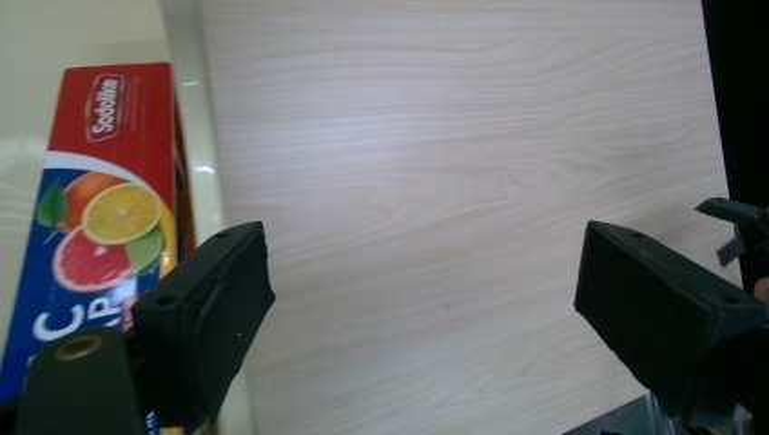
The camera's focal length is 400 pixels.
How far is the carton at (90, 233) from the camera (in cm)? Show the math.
True size: about 5.8 cm
Opposite edges: (31, 221), (176, 252)
Size in the image = sqrt((176 - 31)^2 + (252 - 221)^2) = 148 px
Distance = focal length * true size / size in the image = 400 * 5.8 / 148 = 15.7 cm
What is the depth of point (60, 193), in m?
0.164
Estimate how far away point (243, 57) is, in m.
0.281
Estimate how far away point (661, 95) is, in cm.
43.2
